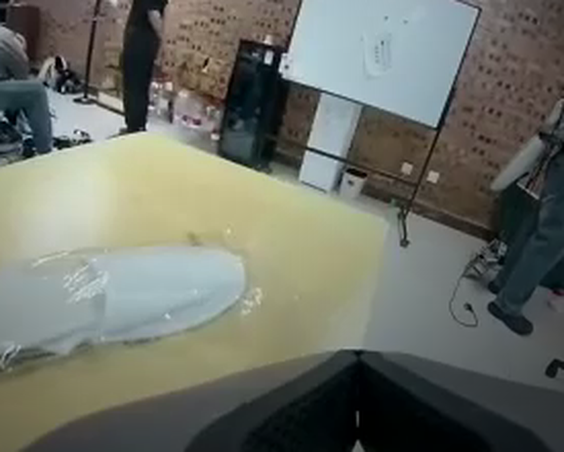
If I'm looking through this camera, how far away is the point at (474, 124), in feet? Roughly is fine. 7
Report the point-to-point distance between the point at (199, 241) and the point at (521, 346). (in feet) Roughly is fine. 6
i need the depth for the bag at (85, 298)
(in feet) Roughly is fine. 1
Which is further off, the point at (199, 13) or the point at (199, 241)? point at (199, 13)
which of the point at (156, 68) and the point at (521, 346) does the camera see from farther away point at (156, 68)
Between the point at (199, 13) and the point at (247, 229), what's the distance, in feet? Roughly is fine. 11
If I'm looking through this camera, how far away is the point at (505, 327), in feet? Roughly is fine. 5
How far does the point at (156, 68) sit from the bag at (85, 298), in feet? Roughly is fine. 12
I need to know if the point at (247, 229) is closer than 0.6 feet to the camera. No
